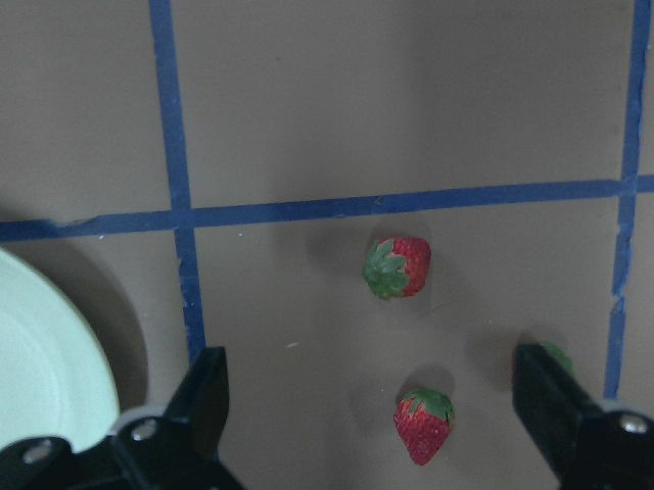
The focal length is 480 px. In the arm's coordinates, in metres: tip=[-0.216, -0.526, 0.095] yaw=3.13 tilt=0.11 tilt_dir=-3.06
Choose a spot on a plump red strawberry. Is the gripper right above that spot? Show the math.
Plump red strawberry: at (423, 418)
Where the gripper would land: (340, 280)
Offset right in the image ≈ 0.040 m
Offset up in the image ≈ -0.070 m
Image right, in the arm's axes = (cos(yaw), sin(yaw)) = (cos(3.13), sin(3.13)) = (-1.000, 0.012)
Image up, in the arm's axes = (-sin(yaw), cos(yaw)) = (-0.012, -1.000)
Move = offset right · image right + offset up · image up = 0.040 · (-1.000, 0.012) + (-0.070) · (-0.012, -1.000) = (-0.039, 0.070) m
Goal = tip + move = (-0.216, -0.526) + (-0.039, 0.070) = (-0.255, -0.456) m
Length of the move = √((-0.039)² + 0.070²) = 0.080 m
Lined up (within 0.02 m)? 0.080 ≥ 0.02, so no
